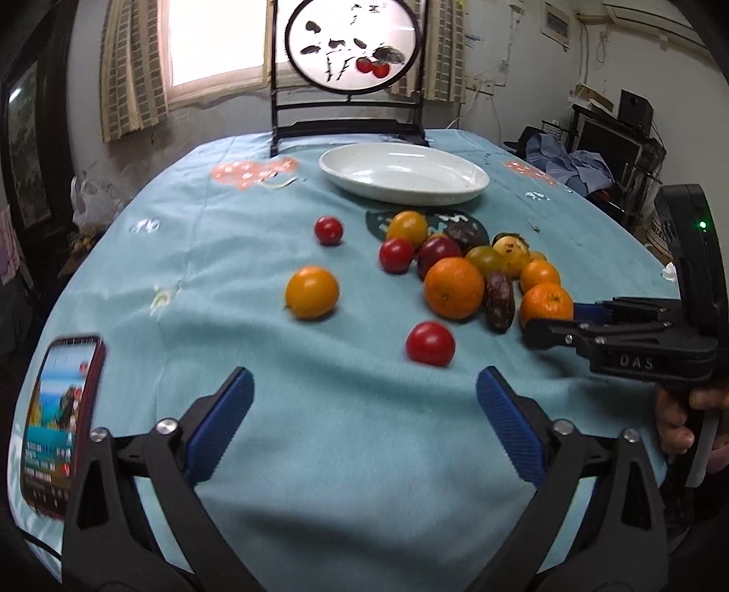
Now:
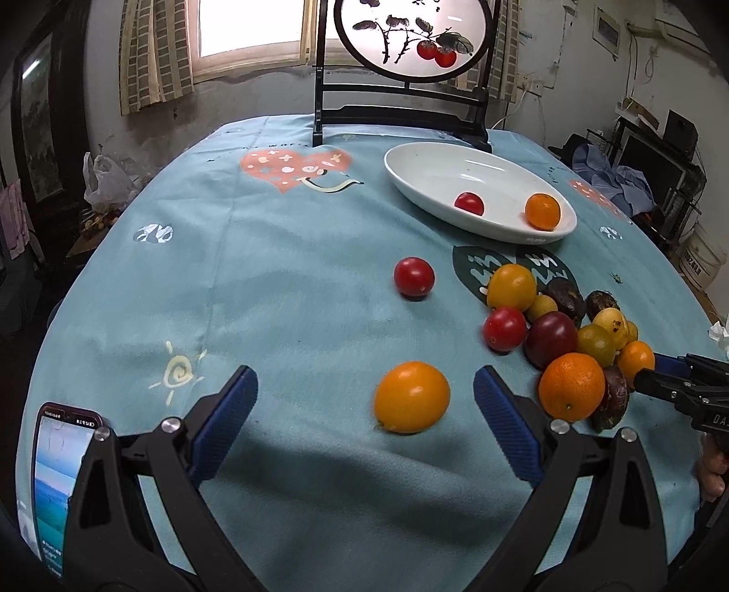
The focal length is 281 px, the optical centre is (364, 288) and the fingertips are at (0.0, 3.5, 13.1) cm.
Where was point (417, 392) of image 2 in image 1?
[311, 283]
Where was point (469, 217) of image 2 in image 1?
[380, 188]
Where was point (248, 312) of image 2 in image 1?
[212, 263]
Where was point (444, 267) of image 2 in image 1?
[357, 225]
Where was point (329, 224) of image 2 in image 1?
[274, 207]
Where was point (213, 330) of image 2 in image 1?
[188, 276]
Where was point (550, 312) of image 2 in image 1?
[434, 237]
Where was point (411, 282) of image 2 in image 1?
[324, 232]
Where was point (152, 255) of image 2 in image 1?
[144, 239]
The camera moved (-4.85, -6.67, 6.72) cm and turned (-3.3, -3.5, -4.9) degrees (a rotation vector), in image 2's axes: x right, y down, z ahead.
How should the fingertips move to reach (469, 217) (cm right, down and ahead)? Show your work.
Match in image 1: (380, 188)
Lens distortion: too large to triangulate
Depth by eye ≈ 22.5 cm
Right of the camera ≈ 9.0 cm
Down from the camera ≈ -6.2 cm
From the fingertips = (right, down, depth) − fingertips = (9.0, -6.2, 22.5) − (0.0, 3.5, 13.1) = (9.0, -9.7, 9.4) cm
If I closed now, would that point be between the fingertips? no
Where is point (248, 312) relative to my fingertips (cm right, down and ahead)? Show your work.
Match in image 1: (212, 263)
Lens distortion: too large to triangulate
Depth by eye ≈ 17.9 cm
Right of the camera ≈ -7.9 cm
Down from the camera ≈ 1.6 cm
From the fingertips = (right, down, depth) − fingertips = (-7.9, 1.6, 17.9) − (0.0, 3.5, 13.1) = (-7.9, -1.9, 4.8) cm
If I closed now, would that point be between the fingertips? no
